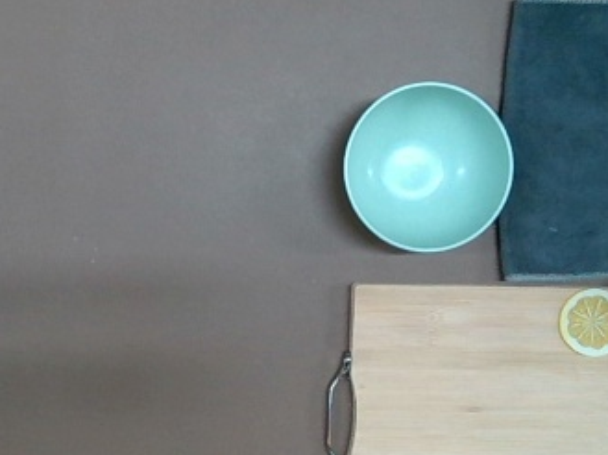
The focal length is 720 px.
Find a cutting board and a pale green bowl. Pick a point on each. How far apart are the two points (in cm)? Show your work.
Cutting board: pixel (501, 426), depth ≈ 61.2 cm
Pale green bowl: pixel (427, 159), depth ≈ 59.5 cm
Offset across the image ≈ 23.7 cm
Depth offset = 61.2 - 59.5 = 1.7 cm
Total distance = √(offset across the image² + depth offset²) = √(23.7² + 1.7²) = 23.8 cm
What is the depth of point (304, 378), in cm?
62.1
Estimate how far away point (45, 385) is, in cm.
62.6
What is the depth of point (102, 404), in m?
0.626
